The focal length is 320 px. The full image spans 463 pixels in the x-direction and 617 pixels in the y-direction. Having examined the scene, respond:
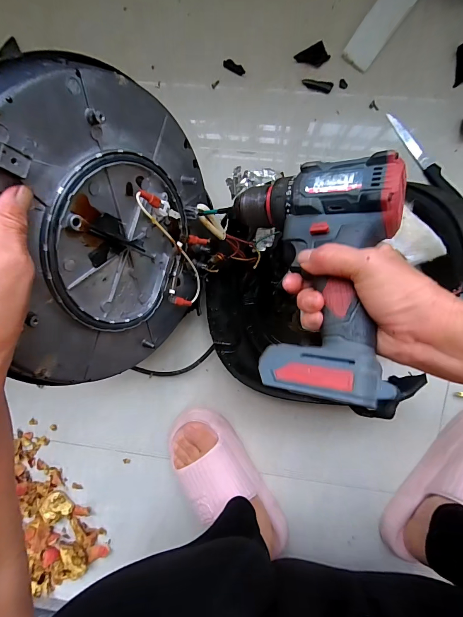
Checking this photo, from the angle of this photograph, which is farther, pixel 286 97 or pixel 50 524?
pixel 50 524

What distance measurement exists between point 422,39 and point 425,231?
0.914ft

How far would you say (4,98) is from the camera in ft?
0.62

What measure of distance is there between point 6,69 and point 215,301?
31.0 cm

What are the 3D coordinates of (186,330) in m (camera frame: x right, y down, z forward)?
(-0.072, 0.035, 0.508)

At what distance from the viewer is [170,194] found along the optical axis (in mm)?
320

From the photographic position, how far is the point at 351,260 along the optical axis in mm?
210

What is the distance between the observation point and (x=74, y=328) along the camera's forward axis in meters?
0.28

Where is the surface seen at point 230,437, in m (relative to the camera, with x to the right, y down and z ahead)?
(-0.002, 0.204, 0.507)

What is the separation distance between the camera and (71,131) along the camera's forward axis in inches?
8.94

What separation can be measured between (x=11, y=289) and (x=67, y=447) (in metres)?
0.50

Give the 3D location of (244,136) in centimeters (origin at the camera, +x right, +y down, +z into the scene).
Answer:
(1.9, -25.2, 47.1)

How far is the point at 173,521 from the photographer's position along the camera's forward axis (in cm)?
54.0

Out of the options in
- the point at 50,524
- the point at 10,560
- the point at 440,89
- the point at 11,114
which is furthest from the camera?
the point at 50,524

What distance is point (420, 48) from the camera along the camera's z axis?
0.43m

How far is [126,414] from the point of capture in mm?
544

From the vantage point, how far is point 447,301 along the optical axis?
0.622ft

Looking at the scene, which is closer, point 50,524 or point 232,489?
point 232,489

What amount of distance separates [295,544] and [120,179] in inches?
23.49

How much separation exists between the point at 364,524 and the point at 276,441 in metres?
0.20

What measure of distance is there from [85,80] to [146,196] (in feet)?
0.29

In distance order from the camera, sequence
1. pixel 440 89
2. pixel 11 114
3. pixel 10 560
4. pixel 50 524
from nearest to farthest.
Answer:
pixel 11 114
pixel 10 560
pixel 440 89
pixel 50 524
